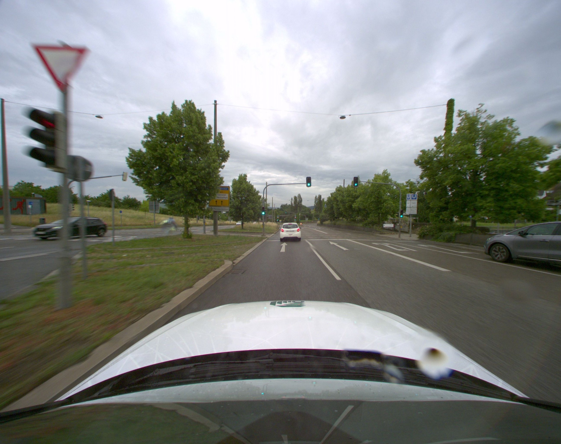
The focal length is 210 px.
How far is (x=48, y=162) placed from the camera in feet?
10.4

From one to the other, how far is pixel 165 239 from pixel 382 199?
25.8m

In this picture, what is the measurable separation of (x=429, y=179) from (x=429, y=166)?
104 centimetres

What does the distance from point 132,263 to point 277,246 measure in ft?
24.4

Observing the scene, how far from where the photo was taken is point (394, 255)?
28.4 ft

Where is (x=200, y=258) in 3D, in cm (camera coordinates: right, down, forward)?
(-324, 144, 816)

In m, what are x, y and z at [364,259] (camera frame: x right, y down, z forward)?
(3.00, 1.45, 7.89)

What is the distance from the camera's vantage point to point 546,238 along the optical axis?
6802 millimetres

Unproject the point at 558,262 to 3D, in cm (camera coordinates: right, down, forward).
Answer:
(846, 127, 647)

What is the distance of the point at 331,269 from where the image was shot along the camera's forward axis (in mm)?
6610

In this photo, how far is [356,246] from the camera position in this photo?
1200 centimetres

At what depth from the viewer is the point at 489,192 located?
44.5ft

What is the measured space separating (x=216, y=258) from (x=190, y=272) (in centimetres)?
188

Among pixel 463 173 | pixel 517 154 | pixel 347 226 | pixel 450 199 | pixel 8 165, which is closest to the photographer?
pixel 517 154

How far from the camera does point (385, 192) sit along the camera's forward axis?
1135 inches

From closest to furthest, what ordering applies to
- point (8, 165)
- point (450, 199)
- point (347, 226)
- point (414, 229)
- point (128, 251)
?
point (128, 251)
point (450, 199)
point (8, 165)
point (414, 229)
point (347, 226)

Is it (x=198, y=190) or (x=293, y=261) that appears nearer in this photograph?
(x=293, y=261)

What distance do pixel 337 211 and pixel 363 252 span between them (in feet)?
135

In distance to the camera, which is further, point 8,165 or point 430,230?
point 8,165

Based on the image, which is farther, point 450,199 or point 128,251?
point 450,199

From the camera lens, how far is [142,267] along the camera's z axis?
20.8 ft

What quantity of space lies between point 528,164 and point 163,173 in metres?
22.5

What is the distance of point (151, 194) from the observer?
43.9ft
